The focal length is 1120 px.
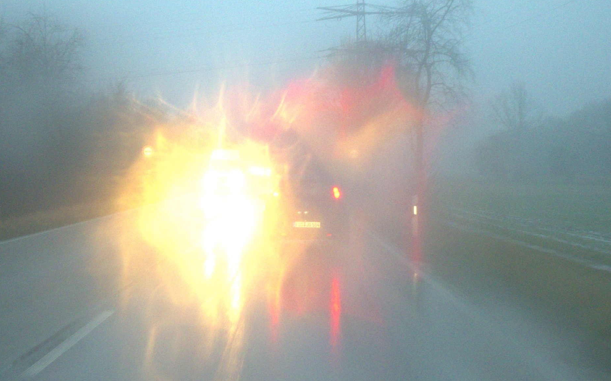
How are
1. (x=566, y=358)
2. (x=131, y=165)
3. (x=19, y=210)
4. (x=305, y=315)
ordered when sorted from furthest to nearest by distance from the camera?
(x=131, y=165) > (x=19, y=210) > (x=305, y=315) > (x=566, y=358)

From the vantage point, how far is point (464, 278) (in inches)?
638

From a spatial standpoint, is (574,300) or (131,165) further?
(131,165)

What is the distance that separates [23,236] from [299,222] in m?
7.52

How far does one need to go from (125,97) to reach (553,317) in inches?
1868

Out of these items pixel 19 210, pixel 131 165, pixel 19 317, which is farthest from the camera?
pixel 131 165

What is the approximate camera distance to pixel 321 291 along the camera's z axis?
66.7 feet

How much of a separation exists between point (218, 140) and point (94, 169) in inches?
251

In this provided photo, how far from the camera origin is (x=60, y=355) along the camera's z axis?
9.29m

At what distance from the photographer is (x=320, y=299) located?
2034cm

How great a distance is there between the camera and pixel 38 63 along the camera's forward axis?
144 ft

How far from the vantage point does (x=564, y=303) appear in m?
12.4

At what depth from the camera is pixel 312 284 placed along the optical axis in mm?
20329

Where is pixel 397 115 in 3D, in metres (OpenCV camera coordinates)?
(4.69, -3.81, 57.22)

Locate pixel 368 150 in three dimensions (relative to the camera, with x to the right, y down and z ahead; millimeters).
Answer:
(3209, -2044, 57268)

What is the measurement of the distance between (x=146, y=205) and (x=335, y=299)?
3782cm

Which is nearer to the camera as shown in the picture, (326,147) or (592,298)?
(592,298)

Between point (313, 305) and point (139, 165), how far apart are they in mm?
38016

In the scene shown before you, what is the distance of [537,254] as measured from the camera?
62.9 ft

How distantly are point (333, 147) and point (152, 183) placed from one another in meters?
9.39

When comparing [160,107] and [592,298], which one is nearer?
[592,298]

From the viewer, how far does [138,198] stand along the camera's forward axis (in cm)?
5729

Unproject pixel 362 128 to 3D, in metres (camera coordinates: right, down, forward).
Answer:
(2.89, -3.13, 57.27)
